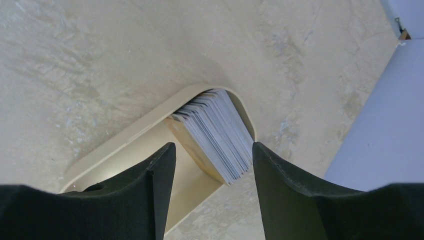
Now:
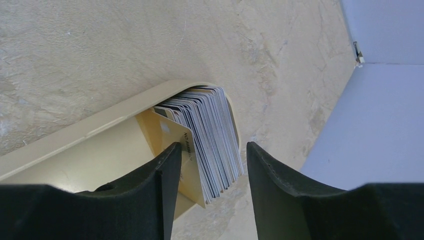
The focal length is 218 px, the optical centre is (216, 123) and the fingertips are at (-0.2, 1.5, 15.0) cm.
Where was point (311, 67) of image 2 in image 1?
[341, 52]
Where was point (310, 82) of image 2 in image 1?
[341, 67]
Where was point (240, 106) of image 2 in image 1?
[268, 96]
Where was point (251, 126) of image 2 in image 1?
[280, 113]
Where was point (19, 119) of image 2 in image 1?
[103, 116]
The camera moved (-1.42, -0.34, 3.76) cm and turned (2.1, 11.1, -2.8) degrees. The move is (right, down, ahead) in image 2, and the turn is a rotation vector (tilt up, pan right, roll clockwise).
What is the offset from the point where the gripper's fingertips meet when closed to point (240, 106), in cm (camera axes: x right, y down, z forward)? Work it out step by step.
Match in image 1: (268, 96)
Lens distortion: small
Without the rotation = (268, 96) rotated by (-2.1, -11.1, 2.8) degrees = (226, 106)
Disparity in x = 226 - 240 = -14 px
Pixels from centre = 226 - 216 = 10 px
Depth = (focal length * move right - pixels from centre * move ahead) / disparity = (218 * (-1.42) - 10 * 3.76) / (-14) = (-309.56 - 37.6) / (-14) = -347.16 / (-14) = 24.8 cm
Right of the camera = (x - centre x) * depth / focal length = (240 - 216) * 24.8 / 218 = 2.7 cm
Down from the camera = (y - centre y) * depth / focal length = (106 - 123) * 24.8 / 218 = -1.9 cm
Offset = (right, down, depth) - fingertips = (2.7, -1.9, 24.8) - (-0.2, 1.5, 15.0) = (2.9, -3.4, 9.8) cm
Is that point where the fingertips would close? no
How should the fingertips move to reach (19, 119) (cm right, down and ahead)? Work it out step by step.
Match in image 1: (103, 116)
Lens distortion: small, but there's too little parallax to triangulate reliably
Estimated depth: about 13.6 cm
Right of the camera: about -12.5 cm
Down from the camera: about -0.3 cm
Offset = (right, down, depth) - fingertips = (-12.5, -0.3, 13.6) - (-0.2, 1.5, 15.0) = (-12.3, -1.8, -1.4) cm
Is that point where the fingertips would close? no
